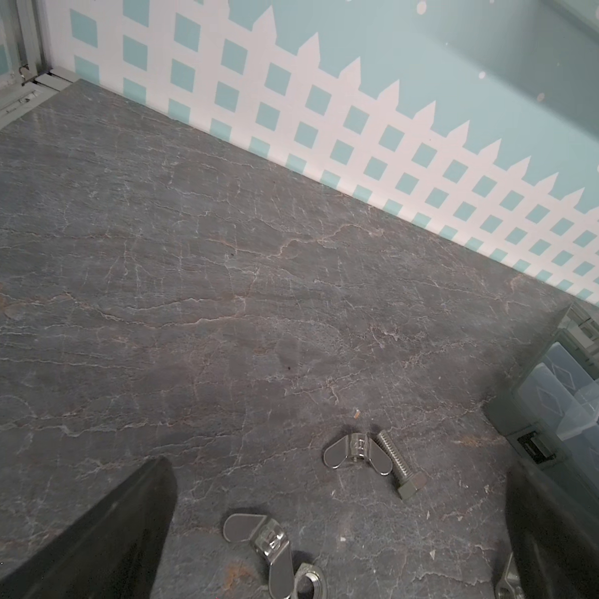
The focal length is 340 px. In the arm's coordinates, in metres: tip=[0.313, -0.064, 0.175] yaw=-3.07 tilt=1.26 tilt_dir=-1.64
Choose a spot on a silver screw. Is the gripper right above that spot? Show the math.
Silver screw: at (411, 479)
Spot straight below the gripper: (220, 567)
Error right in the image ≈ 0.140 m
Error up in the image ≈ 0.058 m
Image right, in the arm's axes = (cos(yaw), sin(yaw)) = (cos(-3.07), sin(-3.07)) = (-0.997, -0.072)
Image up, in the arm's axes = (-sin(yaw), cos(yaw)) = (0.072, -0.997)
Move = error right × image right + error up × image up = 0.140 × (-0.997, -0.072) + 0.058 × (0.072, -0.997) = (-0.135, -0.068) m
Goal = tip + move = (0.313, -0.064) + (-0.135, -0.068) = (0.178, -0.132) m
Length of the move = √((-0.135)² + (-0.068)²) = 0.151 m
Lined up (within 0.02 m)? 0.151 ≥ 0.02, so no
